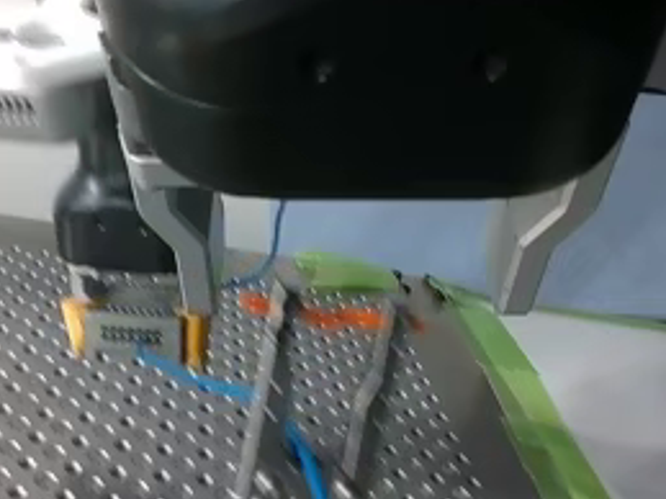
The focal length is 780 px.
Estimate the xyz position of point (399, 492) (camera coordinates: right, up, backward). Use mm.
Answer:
(33, -120, -388)

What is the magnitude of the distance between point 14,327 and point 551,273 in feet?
1.629

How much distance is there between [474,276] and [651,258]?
191mm

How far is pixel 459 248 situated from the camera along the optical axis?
2.551 ft

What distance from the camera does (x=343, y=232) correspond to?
77.0 centimetres

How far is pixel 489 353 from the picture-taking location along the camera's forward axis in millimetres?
565

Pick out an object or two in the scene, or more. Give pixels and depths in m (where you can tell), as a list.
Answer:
- thin post (255,430): 0.178 m
- connector (129,333): 0.349 m
- orange clip (261,304)
- cable (214,384)

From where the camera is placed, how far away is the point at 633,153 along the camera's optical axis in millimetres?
977

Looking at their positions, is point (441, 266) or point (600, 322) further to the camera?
point (441, 266)

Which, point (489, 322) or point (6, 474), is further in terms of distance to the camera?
point (489, 322)

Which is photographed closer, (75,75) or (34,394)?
(75,75)

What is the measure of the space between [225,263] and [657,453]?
0.327m

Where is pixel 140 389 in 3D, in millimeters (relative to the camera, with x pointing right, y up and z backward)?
(-106, -77, -424)

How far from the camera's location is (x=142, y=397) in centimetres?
41.7

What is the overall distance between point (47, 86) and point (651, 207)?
0.782m

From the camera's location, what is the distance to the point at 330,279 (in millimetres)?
624

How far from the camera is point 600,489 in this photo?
0.430 meters

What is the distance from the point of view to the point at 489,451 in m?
0.441
